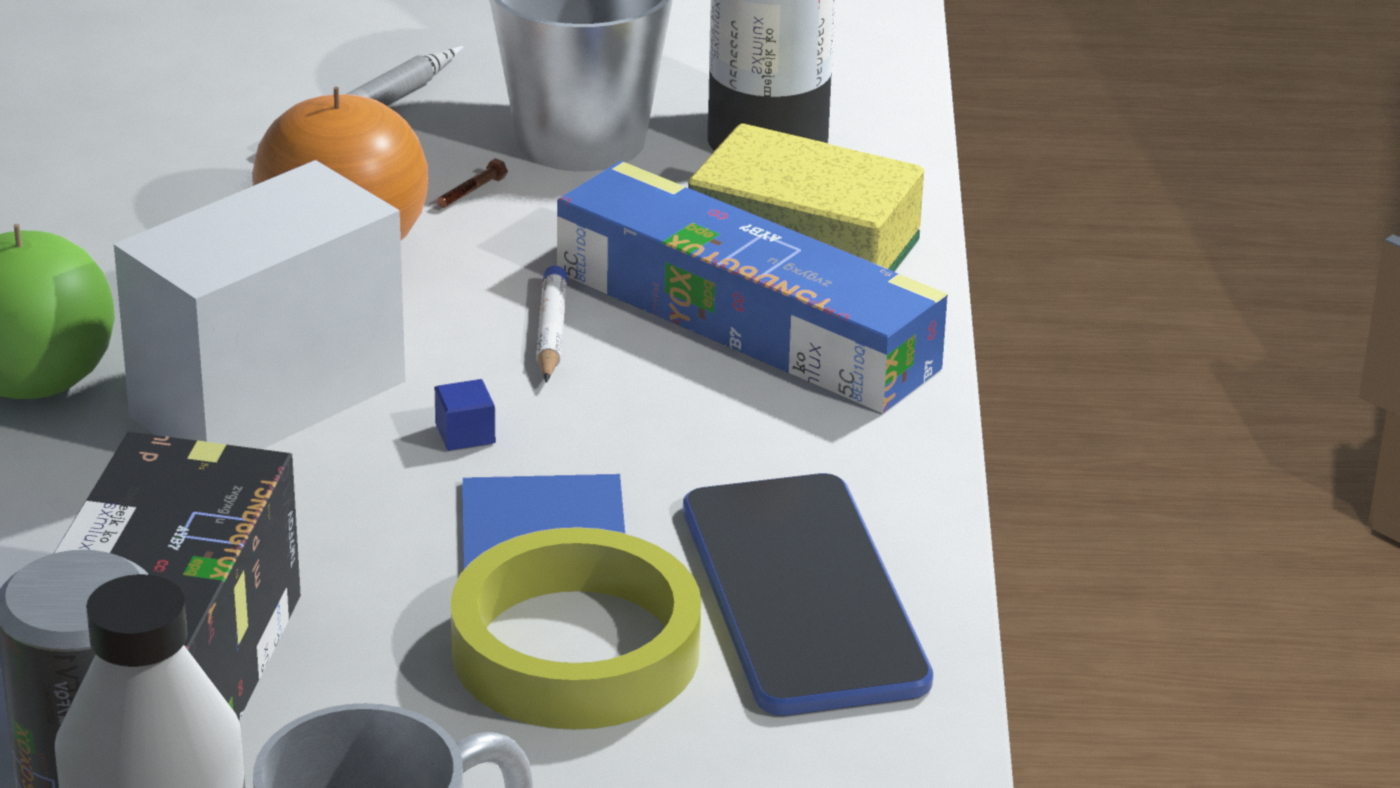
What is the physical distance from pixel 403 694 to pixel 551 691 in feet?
0.207

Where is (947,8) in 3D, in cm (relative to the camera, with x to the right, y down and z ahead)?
(25.9, -40.4, 344.8)

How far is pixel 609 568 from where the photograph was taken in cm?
130.7

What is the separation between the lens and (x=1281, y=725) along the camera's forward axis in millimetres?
2475

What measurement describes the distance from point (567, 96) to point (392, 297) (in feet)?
0.643

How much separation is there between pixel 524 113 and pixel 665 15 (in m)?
0.084

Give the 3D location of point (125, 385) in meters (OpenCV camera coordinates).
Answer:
(-0.250, -0.004, 1.432)

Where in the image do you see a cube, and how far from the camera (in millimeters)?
(465, 414), 1386 millimeters

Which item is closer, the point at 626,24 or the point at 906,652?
the point at 906,652

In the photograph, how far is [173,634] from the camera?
1009 millimetres

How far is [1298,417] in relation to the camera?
2821 mm

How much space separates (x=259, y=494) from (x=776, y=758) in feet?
0.719

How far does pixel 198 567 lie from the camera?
3.958ft

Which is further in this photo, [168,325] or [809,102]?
[809,102]

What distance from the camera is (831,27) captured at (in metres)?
1.581

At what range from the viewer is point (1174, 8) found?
345.8 centimetres

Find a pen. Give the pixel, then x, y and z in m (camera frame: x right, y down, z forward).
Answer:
[551, 320], at (-0.066, -0.033, 1.463)

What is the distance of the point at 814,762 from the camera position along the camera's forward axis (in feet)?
4.037

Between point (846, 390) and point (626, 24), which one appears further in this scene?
point (626, 24)
